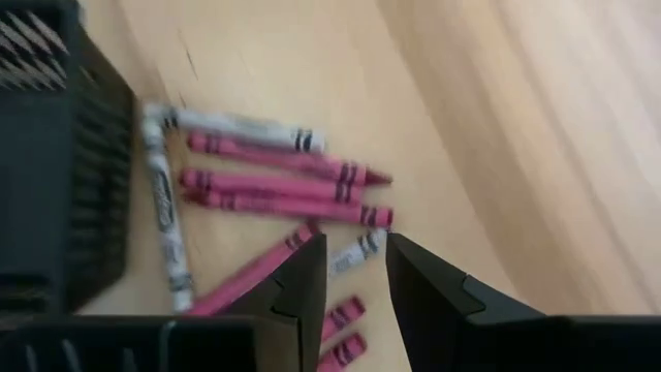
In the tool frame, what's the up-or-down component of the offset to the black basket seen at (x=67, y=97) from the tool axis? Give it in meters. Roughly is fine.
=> up 0.05
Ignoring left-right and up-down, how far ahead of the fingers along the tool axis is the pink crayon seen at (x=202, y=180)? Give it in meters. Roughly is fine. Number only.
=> 0.04
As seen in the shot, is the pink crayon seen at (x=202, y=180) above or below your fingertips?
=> above
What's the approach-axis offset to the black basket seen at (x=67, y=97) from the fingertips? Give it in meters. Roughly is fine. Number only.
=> 0.01
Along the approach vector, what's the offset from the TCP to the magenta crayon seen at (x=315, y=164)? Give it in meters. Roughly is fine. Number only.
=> 0.05
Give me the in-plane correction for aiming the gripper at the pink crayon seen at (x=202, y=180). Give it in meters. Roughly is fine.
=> left 0.07, then up 0.01
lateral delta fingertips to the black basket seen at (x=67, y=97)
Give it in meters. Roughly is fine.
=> left 0.09
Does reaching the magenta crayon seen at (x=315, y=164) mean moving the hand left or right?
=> left
